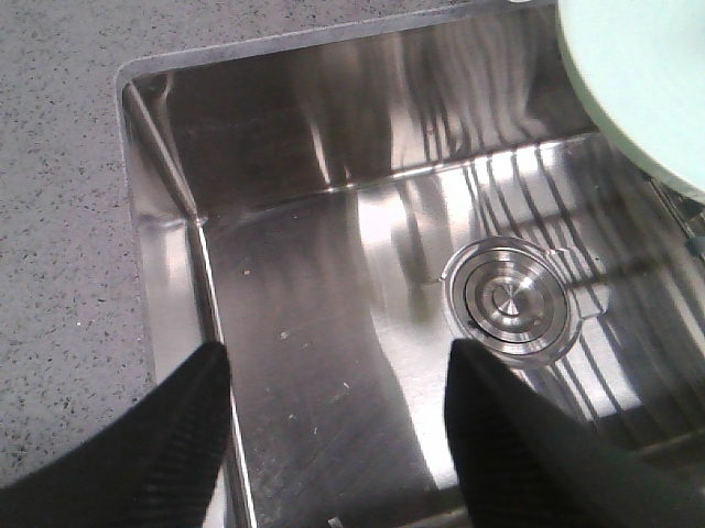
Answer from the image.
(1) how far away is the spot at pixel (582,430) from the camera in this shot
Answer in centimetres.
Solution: Approx. 8.3 centimetres.
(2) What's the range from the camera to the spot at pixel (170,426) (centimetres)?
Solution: Approx. 8.2 centimetres.
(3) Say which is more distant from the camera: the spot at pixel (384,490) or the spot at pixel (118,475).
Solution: The spot at pixel (384,490).
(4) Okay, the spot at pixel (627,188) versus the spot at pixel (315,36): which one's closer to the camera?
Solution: The spot at pixel (315,36).
